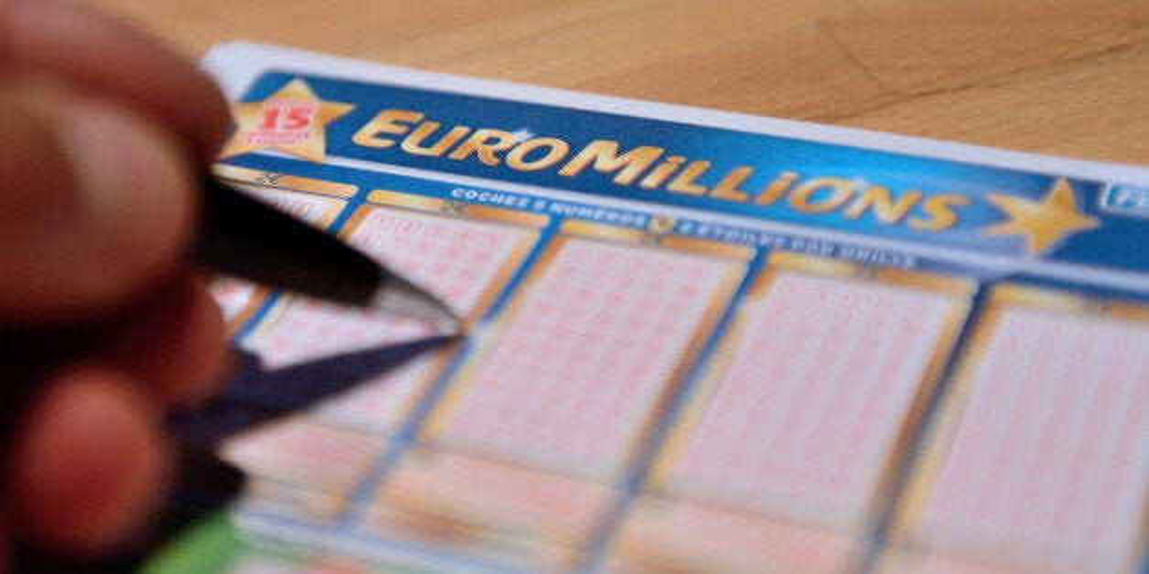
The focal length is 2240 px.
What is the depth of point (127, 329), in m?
0.256
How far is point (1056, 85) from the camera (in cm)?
32.2
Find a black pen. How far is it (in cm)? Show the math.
Pixel: (302, 258)
Edge pixels: (200, 216), (458, 322)
Apparent size = sqrt((458 - 200)^2 + (322 - 216)^2) = 279 px
Physical size ≈ 3.4 cm
Distance from the camera = focal length * physical size / apparent size = 2240 * 3.4 / 279 = 27.3 cm
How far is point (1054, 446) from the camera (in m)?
0.264
